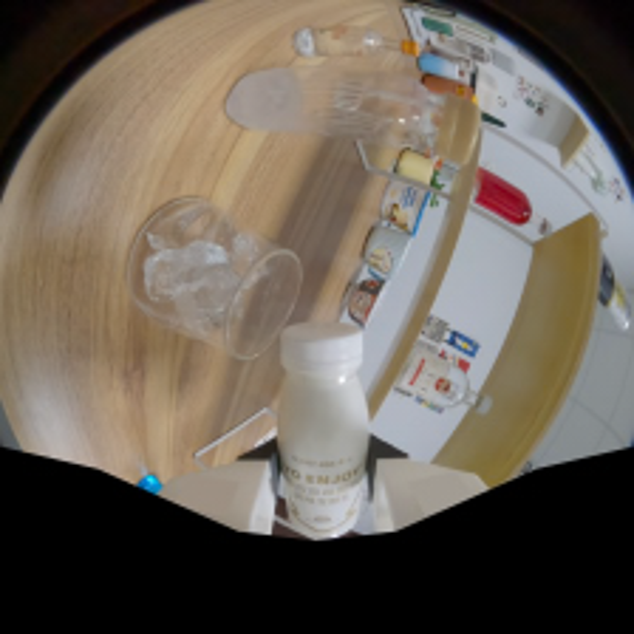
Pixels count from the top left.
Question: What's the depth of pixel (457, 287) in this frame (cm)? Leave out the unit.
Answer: 175.1

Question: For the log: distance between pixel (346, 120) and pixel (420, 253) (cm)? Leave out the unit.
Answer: 197.7

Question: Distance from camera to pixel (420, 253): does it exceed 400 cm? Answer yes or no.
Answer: No.

